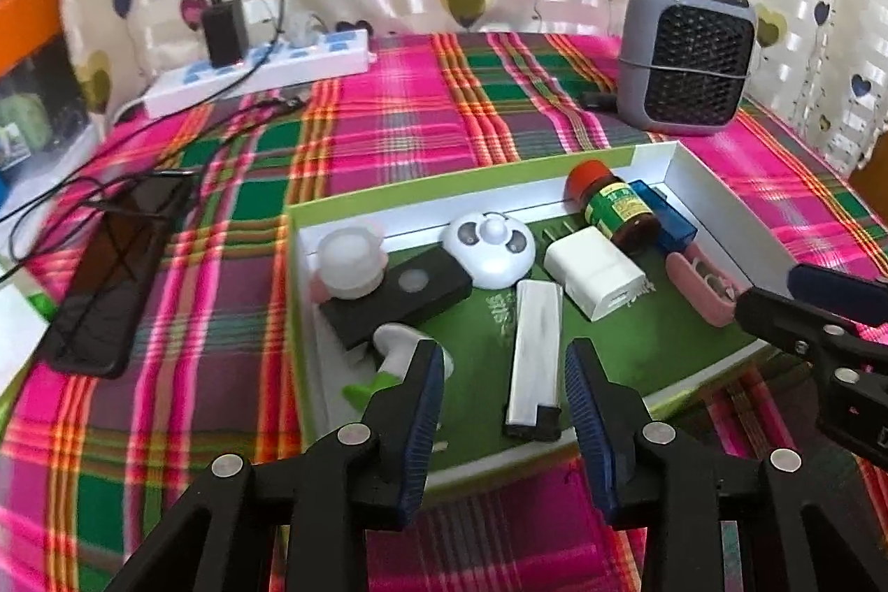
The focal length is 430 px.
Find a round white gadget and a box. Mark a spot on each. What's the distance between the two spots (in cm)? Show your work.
Round white gadget: pixel (495, 249), depth ≈ 20.2 cm
Box: pixel (414, 214), depth ≈ 22.2 cm
Offset in the image plane ≈ 4.6 cm
Depth offset = 22.2 - 20.2 = 2.0 cm
Straight-line distance = √(offset in the image plane² + depth offset²) = √(4.6² + 2.0²) = 5.0 cm
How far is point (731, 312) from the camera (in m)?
0.189
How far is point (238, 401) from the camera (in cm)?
15.4
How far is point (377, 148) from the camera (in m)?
0.290
